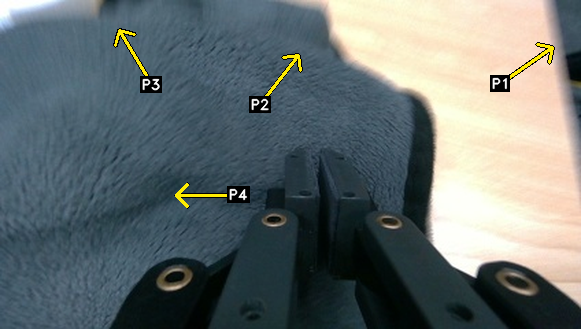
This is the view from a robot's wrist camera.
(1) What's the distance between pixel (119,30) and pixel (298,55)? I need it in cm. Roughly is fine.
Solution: about 10 cm
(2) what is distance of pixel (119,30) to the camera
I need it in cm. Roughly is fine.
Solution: about 16 cm
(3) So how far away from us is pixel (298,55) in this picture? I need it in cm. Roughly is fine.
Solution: about 16 cm
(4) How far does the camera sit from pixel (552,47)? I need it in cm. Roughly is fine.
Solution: about 21 cm
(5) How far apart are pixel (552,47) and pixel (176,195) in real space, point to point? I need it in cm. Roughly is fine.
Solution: about 27 cm
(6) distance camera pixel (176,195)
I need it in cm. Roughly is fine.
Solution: about 12 cm
